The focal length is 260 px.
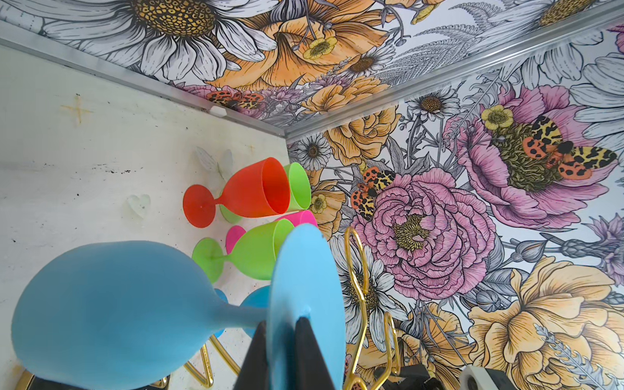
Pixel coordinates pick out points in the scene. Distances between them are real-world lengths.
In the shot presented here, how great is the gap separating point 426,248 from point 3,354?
815 millimetres

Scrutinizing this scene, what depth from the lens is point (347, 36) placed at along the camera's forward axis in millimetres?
472

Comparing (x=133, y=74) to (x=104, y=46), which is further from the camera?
(x=133, y=74)

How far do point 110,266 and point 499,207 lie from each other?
0.808 metres

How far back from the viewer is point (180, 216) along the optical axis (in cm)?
40.9

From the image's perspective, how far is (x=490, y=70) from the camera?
69.6cm

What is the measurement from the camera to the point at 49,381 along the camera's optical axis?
8.70 inches

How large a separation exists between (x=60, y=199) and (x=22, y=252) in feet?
0.200

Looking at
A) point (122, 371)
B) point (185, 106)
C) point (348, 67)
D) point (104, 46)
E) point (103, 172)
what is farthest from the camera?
point (348, 67)

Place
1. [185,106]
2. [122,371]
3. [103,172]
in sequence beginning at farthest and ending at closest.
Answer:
[185,106], [103,172], [122,371]

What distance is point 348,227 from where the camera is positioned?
84.7 centimetres

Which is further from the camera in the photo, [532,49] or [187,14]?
[532,49]

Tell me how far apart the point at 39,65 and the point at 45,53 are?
0.027 m

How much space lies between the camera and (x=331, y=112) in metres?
0.818

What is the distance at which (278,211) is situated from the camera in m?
0.392

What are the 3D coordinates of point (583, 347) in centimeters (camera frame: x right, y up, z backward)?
(59.6, -31.5, -65.7)

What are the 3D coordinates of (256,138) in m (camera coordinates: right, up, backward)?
(-0.150, 0.142, -0.674)

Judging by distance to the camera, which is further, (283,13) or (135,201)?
(283,13)

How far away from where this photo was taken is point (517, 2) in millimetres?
519

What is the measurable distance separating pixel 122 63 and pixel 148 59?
0.039m

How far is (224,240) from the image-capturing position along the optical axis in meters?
0.491

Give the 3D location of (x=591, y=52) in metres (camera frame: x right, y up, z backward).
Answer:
(0.602, 0.291, -0.630)

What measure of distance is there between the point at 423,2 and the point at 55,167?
0.573m
